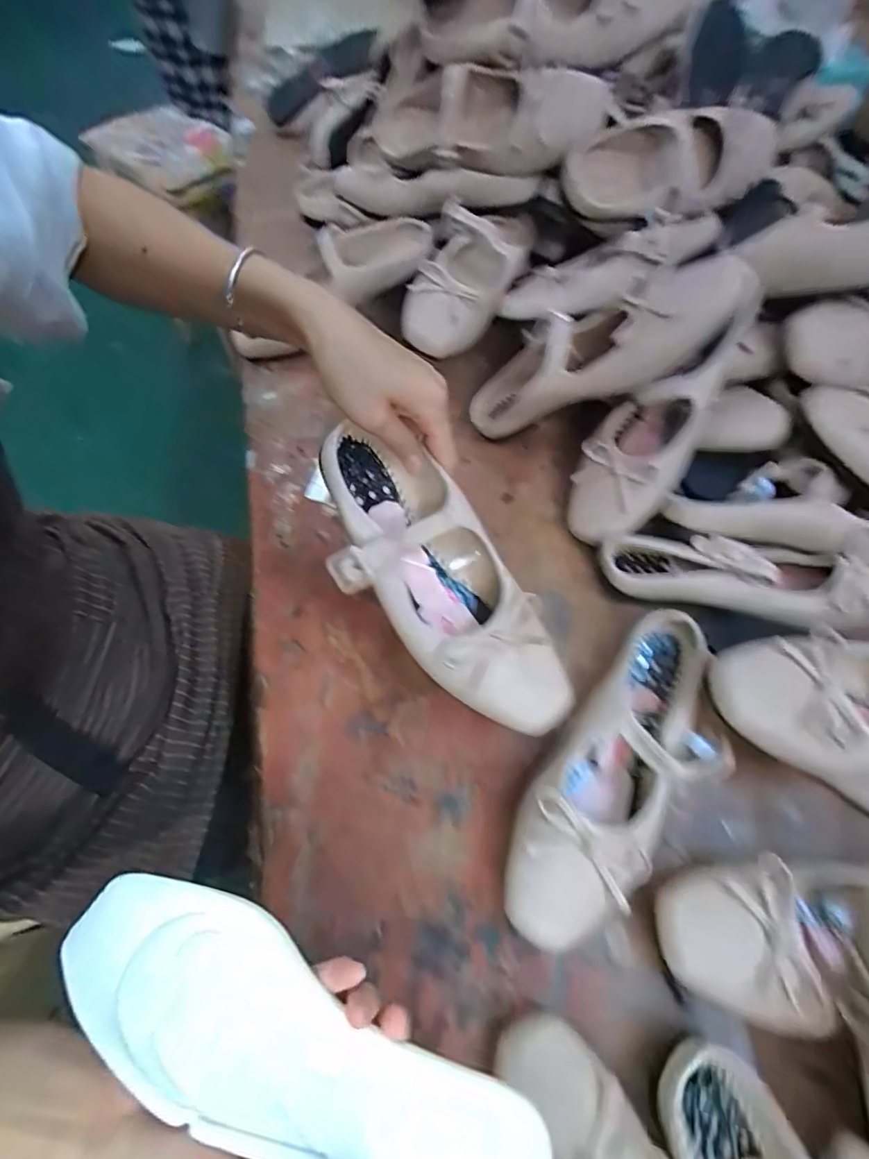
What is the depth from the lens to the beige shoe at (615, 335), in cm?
43.3
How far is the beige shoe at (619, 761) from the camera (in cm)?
34.2
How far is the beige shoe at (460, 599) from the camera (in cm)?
32.8
